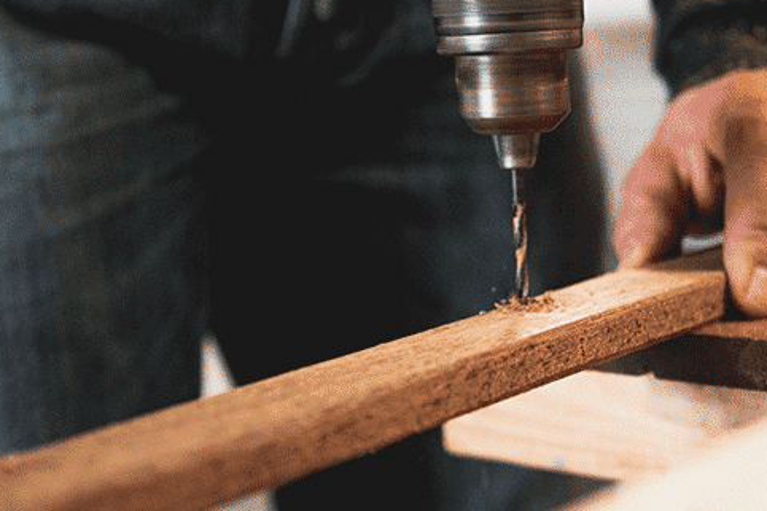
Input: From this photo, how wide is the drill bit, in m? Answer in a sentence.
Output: A gripper closing on the drill bit needs an opening of about 0.004 m.
